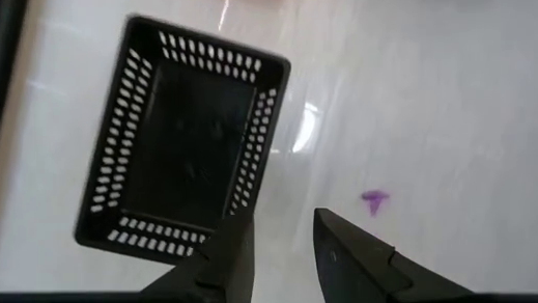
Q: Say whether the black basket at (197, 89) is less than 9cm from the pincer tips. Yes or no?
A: no
